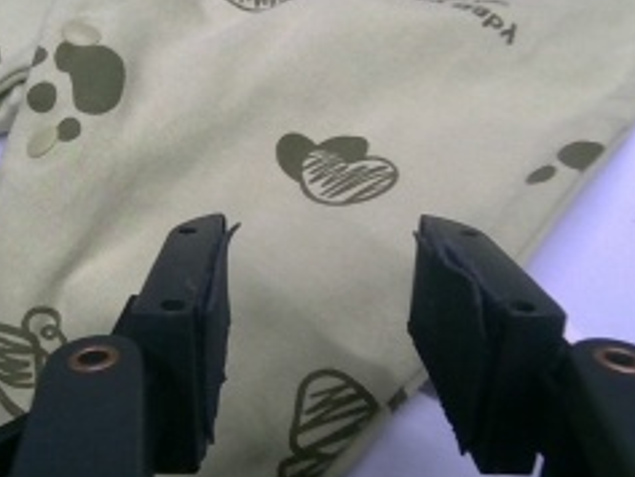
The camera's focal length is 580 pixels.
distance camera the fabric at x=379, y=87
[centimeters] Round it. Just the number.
17
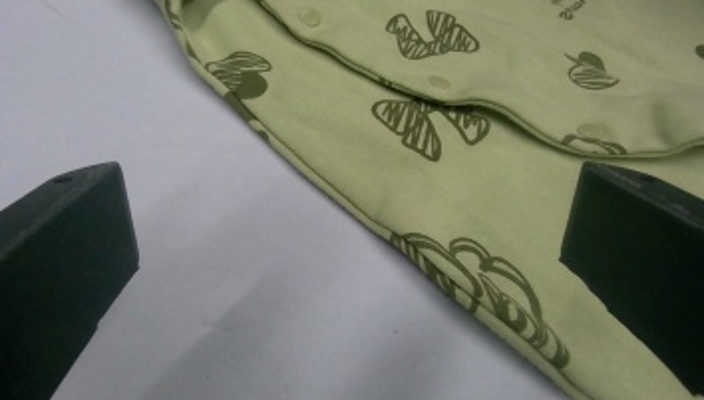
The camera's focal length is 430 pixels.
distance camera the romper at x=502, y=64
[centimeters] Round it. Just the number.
19
